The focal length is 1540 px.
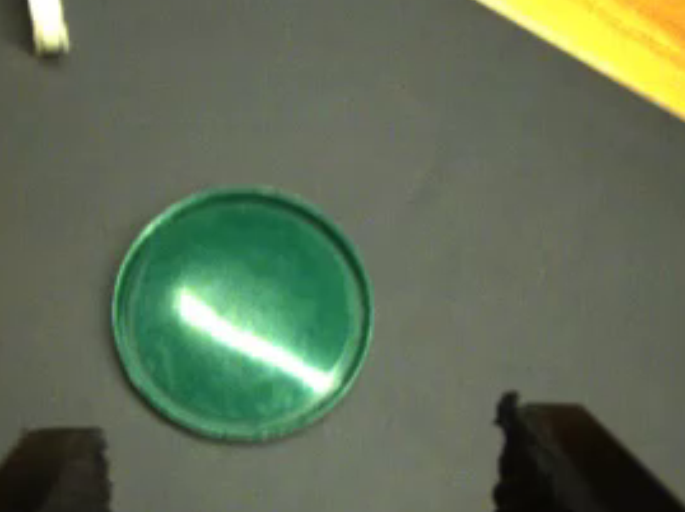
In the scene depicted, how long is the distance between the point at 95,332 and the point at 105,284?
0.043 ft

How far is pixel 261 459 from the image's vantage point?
1.264 feet

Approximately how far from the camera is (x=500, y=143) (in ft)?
1.383

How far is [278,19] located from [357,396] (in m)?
0.107

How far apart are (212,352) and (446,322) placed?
0.203 feet

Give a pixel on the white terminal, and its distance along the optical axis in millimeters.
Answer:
(52, 1), 394 millimeters

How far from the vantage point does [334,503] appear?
38.4cm

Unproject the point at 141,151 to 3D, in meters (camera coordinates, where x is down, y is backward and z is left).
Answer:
(-0.027, -0.405, 0.053)

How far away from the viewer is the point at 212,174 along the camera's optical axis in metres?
0.406

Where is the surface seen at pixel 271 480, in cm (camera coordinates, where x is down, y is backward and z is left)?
(5.6, -38.4, 1.8)

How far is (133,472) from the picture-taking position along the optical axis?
37.9 cm

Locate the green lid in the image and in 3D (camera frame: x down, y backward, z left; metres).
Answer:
(240, 317), at (0.016, -0.395, 0.026)

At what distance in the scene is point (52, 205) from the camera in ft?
1.303

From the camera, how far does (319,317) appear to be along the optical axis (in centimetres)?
39.8

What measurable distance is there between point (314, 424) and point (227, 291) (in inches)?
1.60

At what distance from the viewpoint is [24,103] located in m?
0.405
